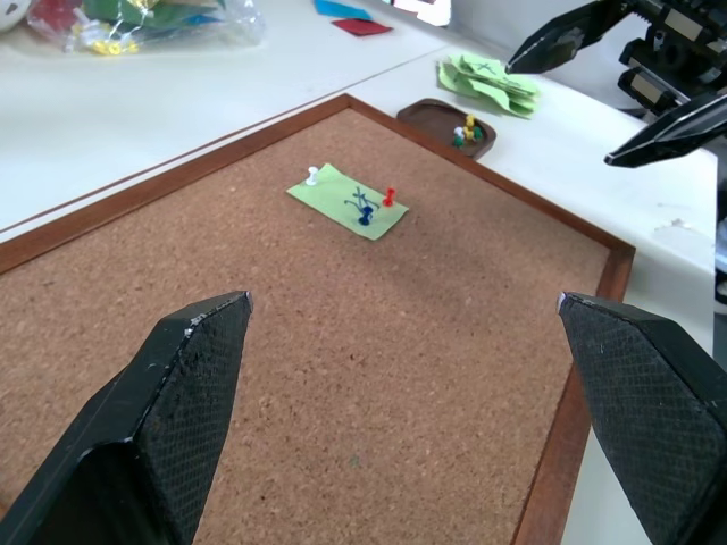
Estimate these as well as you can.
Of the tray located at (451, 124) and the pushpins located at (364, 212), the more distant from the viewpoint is the tray.
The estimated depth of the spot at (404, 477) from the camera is 19.7 centimetres.
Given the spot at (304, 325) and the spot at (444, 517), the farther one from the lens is the spot at (304, 325).
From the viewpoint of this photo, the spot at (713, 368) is 6.5 centimetres away.
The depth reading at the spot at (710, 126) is 20.8 centimetres.
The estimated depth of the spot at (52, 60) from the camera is 38.7 centimetres.
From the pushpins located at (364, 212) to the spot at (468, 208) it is 9.2 centimetres.
